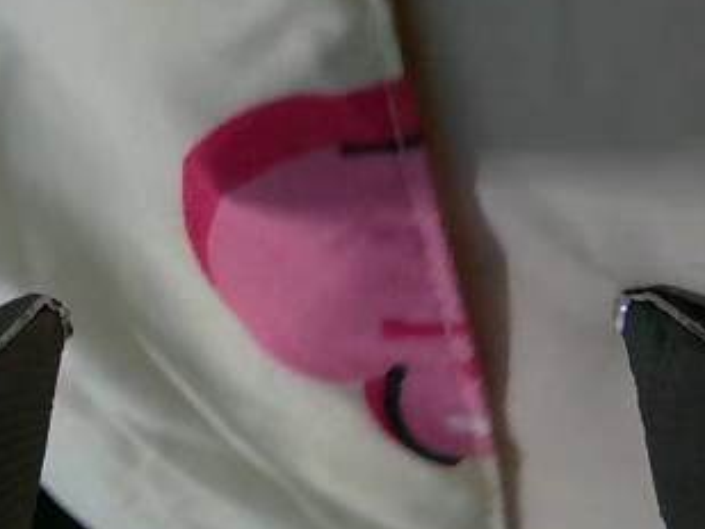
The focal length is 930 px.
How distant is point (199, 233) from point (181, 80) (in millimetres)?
22

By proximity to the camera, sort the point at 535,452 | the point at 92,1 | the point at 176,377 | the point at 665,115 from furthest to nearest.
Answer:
the point at 176,377, the point at 535,452, the point at 92,1, the point at 665,115

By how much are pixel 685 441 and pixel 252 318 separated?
0.204 feet

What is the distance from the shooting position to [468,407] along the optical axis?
138mm

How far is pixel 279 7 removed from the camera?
3.86 inches

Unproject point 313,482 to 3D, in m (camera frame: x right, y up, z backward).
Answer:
(-0.007, -0.039, -0.170)

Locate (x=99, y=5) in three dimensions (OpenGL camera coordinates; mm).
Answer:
(-32, 33, -116)

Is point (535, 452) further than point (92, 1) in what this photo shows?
Yes

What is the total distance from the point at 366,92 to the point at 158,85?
0.030 meters

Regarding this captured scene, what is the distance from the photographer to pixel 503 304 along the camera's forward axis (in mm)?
123

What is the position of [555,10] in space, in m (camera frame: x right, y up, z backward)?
(0.019, 0.024, -0.089)

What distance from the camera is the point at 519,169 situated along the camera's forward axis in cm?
10.4

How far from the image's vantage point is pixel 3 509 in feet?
0.281

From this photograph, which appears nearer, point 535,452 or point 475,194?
point 475,194

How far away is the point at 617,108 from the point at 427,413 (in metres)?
0.061

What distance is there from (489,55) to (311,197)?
28 mm

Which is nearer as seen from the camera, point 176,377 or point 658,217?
point 658,217

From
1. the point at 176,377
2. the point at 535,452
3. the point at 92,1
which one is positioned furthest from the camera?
the point at 176,377

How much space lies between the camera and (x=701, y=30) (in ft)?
0.278

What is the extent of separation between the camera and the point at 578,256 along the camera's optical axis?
0.110 meters

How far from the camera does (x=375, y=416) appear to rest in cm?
14.4

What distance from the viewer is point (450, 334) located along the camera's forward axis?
0.125 meters

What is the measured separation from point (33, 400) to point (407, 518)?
0.272ft
